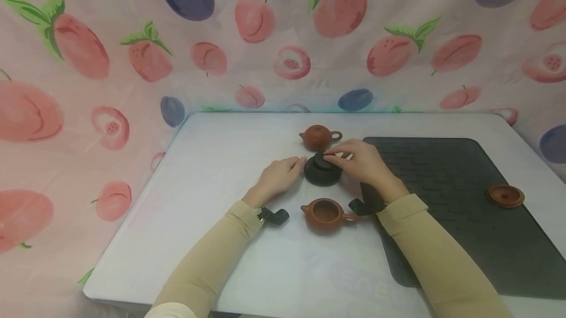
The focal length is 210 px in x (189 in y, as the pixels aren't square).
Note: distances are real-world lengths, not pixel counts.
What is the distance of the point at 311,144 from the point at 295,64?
0.774 ft

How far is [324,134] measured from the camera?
0.57m

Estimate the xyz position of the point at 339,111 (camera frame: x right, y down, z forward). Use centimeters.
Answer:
(19.1, -17.7, 70.1)

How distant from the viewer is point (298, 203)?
1.615 ft

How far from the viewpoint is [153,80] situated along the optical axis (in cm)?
57.4

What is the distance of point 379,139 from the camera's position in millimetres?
597

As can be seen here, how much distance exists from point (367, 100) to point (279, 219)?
0.47 m

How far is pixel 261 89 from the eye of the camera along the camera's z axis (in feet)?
2.09

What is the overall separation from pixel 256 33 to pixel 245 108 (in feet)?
0.93

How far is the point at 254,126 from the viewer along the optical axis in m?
0.69

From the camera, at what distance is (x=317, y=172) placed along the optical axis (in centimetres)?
50.1

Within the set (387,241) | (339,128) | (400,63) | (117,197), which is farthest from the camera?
(339,128)

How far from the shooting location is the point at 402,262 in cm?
38.1

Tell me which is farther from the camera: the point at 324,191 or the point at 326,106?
the point at 326,106

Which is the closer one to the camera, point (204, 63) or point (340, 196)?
point (340, 196)

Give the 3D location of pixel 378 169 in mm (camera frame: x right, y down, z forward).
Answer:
(184, 19, 404)

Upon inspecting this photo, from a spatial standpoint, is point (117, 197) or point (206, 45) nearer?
point (117, 197)

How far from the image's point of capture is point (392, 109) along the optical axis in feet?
2.19

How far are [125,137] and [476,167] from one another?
82.1cm

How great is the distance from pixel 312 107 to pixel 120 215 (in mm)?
607

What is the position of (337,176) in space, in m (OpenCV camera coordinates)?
(0.134, 0.045, 0.512)

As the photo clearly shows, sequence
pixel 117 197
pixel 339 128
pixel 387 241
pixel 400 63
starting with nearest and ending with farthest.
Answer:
pixel 387 241 → pixel 117 197 → pixel 400 63 → pixel 339 128

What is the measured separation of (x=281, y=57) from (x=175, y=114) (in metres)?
0.38
